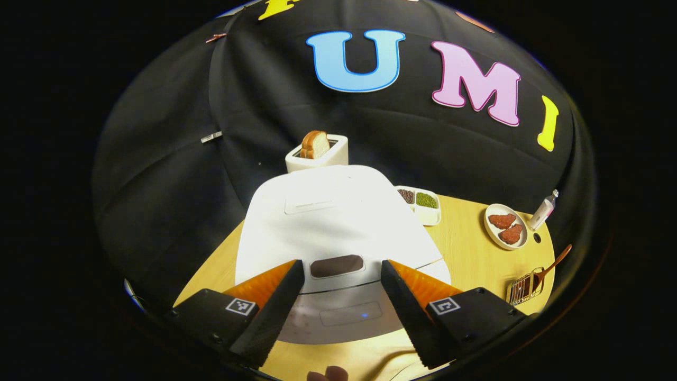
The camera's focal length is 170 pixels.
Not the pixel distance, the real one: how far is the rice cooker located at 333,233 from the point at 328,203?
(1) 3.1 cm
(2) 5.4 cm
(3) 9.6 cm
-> 2
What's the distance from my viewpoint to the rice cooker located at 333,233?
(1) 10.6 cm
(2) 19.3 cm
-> 2
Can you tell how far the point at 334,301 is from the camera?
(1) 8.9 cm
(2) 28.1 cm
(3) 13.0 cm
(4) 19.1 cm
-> 3
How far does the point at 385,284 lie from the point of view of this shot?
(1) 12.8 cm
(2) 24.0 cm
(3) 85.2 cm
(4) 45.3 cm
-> 1
